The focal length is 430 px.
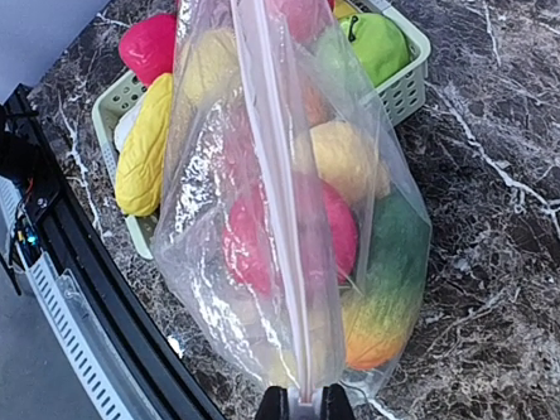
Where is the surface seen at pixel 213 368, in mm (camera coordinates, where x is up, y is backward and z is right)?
(-149, -384, -63)

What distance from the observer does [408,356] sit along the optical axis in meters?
0.327

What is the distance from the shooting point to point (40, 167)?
55.4cm

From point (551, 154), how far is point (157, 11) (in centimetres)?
55.0

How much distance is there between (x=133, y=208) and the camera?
343 mm

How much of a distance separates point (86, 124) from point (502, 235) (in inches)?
20.84

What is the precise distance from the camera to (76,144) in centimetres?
55.2

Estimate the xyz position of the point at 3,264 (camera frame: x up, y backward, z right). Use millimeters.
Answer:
(-83, -536, -401)

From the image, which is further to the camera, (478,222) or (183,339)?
(183,339)

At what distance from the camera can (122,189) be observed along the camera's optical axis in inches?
13.25

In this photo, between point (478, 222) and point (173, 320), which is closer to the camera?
point (478, 222)

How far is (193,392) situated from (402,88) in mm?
332

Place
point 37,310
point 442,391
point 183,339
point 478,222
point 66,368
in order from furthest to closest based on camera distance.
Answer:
point 37,310 > point 66,368 > point 183,339 > point 478,222 > point 442,391

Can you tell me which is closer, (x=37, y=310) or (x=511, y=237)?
(x=511, y=237)

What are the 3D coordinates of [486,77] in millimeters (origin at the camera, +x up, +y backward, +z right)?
(125, -367, 197)

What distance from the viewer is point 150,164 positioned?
33.8cm

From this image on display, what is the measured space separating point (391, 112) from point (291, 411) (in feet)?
1.008

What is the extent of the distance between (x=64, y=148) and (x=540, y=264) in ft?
1.943

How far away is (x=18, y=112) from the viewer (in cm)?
64.0

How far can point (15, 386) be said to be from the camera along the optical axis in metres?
0.473

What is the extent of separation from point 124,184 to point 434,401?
11.97 inches

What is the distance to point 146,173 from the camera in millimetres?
337

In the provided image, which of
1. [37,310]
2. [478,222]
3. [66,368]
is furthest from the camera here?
[37,310]
